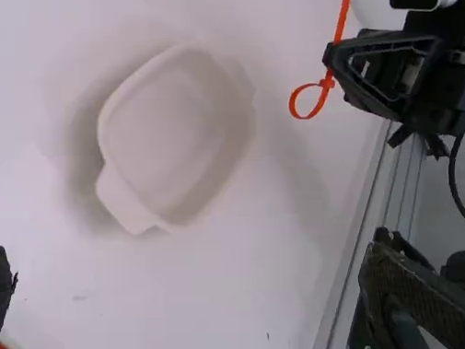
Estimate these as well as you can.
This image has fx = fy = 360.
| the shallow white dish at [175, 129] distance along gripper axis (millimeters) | 278 |
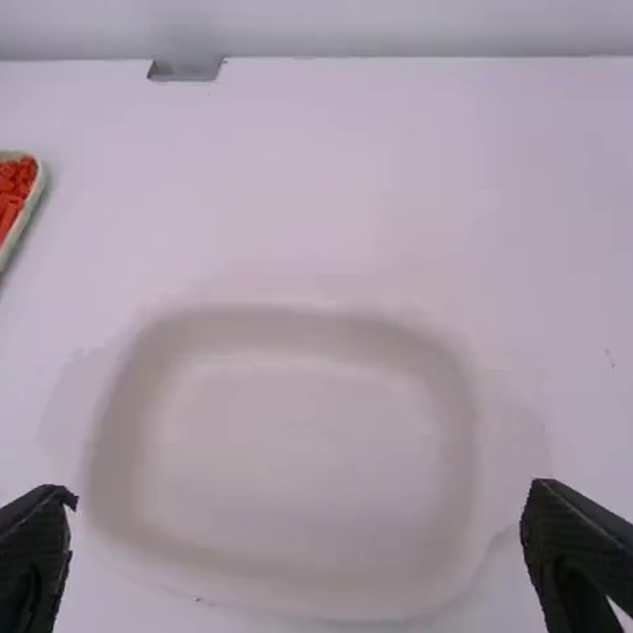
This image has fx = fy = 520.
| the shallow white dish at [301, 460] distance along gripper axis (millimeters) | 142 |
